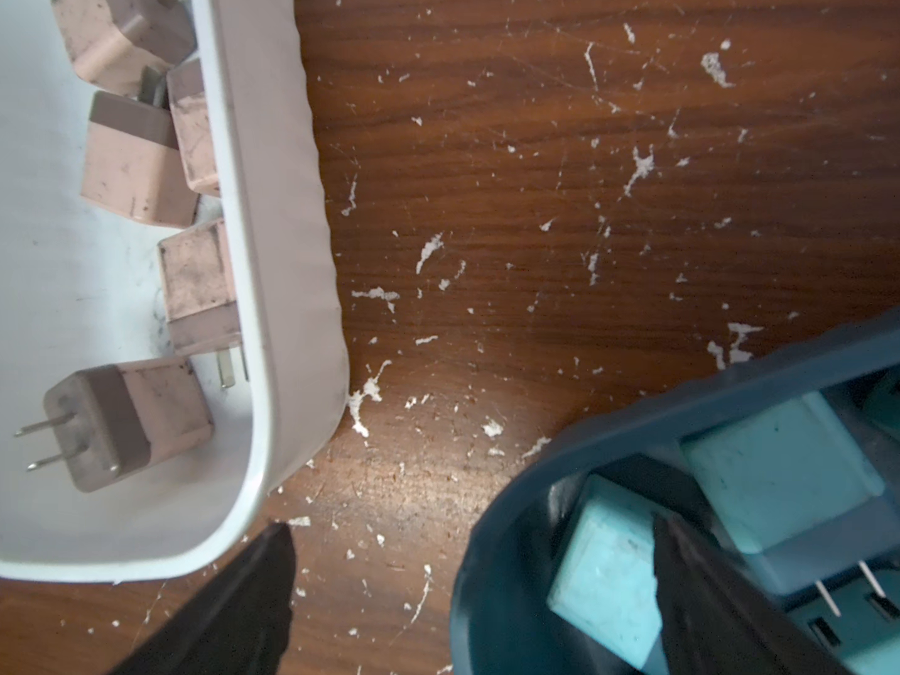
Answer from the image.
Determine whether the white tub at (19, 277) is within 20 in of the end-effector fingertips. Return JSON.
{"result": true}
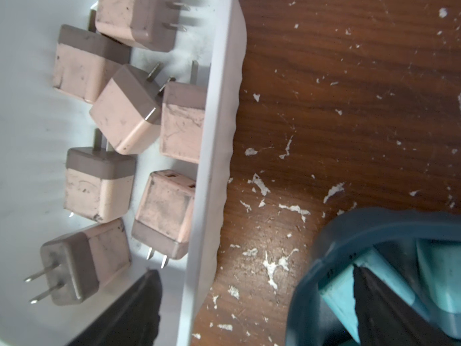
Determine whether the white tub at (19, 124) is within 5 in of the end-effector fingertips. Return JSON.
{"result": false}
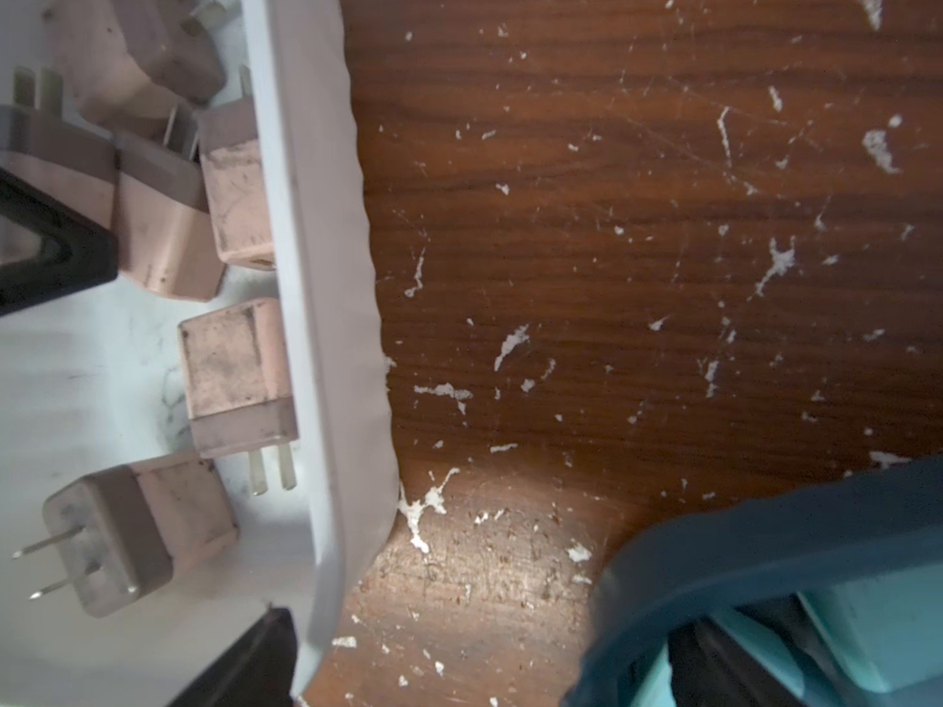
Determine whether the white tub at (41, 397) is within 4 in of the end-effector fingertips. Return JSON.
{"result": false}
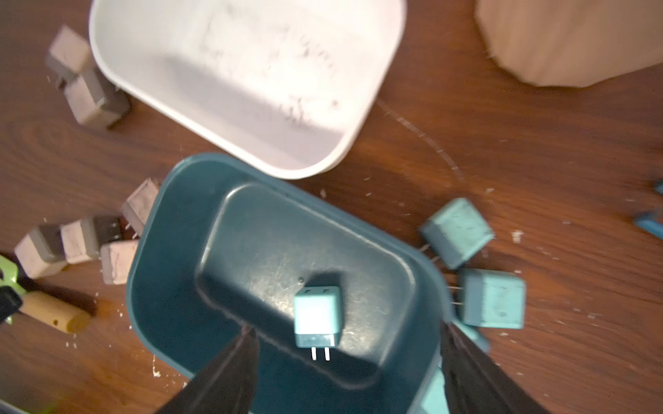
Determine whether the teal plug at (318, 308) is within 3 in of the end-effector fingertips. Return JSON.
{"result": false}
